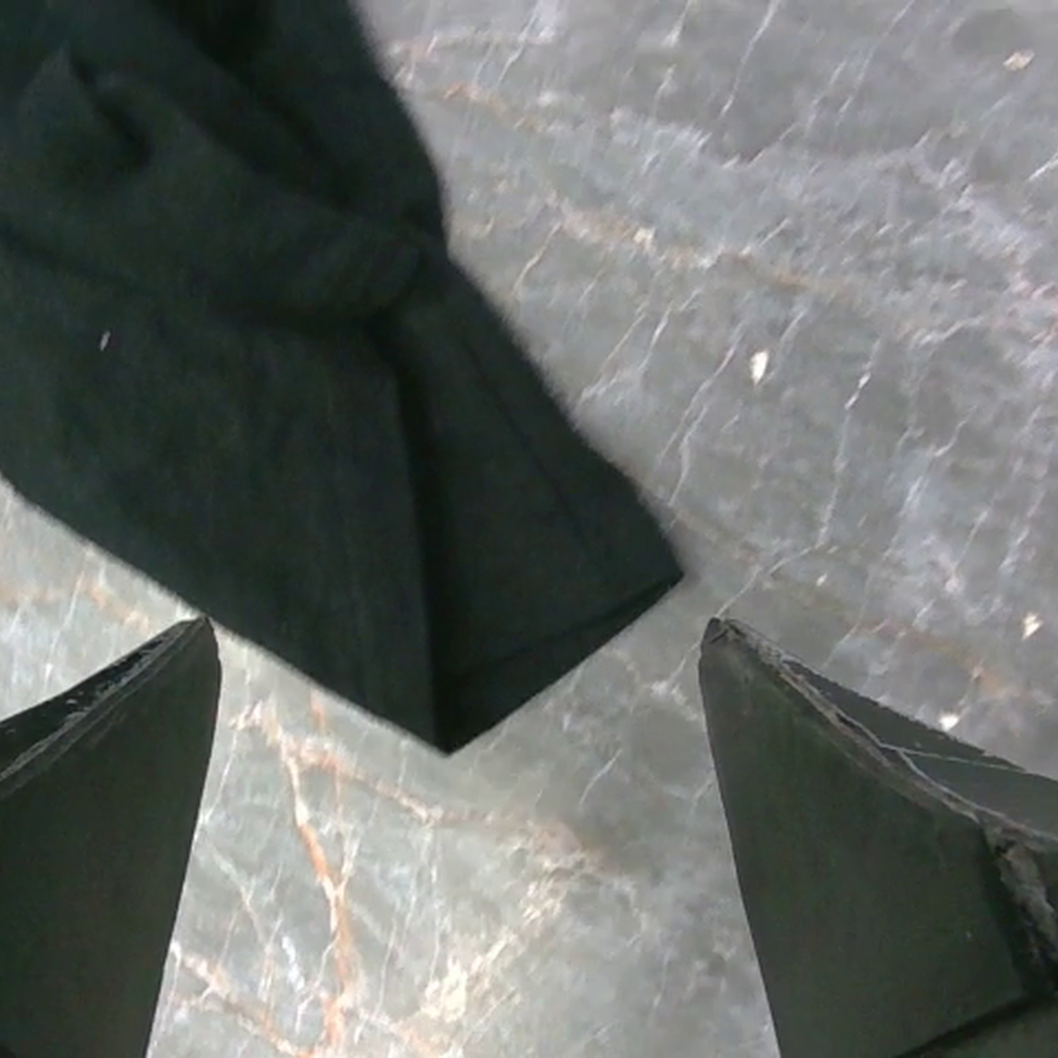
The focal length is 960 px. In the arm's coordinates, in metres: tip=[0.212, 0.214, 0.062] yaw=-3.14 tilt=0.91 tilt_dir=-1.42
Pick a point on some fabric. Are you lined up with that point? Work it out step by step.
Fabric: at (62, 219)
Going straight down, the gripper lands at: (507, 614)
Error right in the image ≈ -0.070 m
Error up in the image ≈ 0.071 m
Image right, in the arm's axes = (cos(yaw), sin(yaw)) = (cos(-3.14), sin(-3.14)) = (-1.000, -0.002)
Image up, in the arm's axes = (-sin(yaw), cos(yaw)) = (0.002, -1.000)
Move = error right × image right + error up × image up = -0.070 × (-1.000, -0.002) + 0.071 × (0.002, -1.000) = (0.070, -0.071) m
Target = tip + move = (0.212, 0.214) + (0.070, -0.071) = (0.282, 0.143) m
Distance to move = √(0.070² + (-0.071)²) = 0.100 m
Lined up (within 0.02 m)? 0.100 ≥ 0.02, so no
